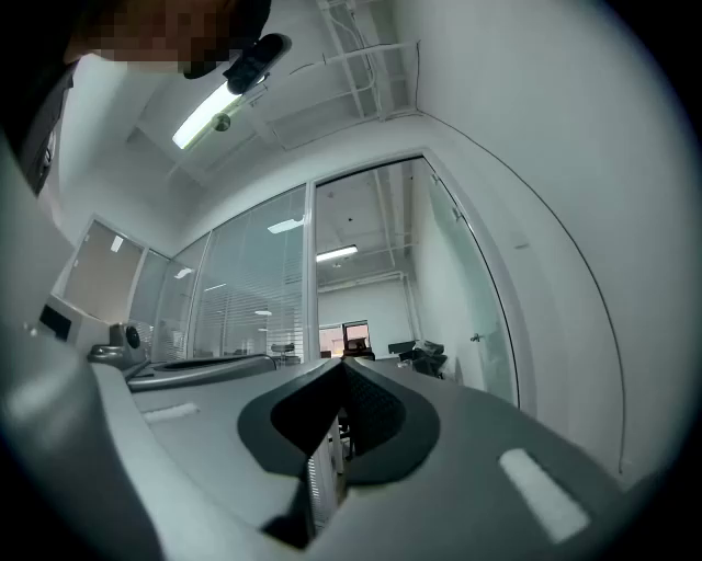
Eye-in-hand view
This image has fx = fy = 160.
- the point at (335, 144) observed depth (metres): 1.38
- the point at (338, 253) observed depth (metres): 3.47
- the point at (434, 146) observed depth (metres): 0.99
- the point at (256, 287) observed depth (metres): 1.08
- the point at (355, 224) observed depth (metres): 3.83
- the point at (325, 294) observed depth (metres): 5.44
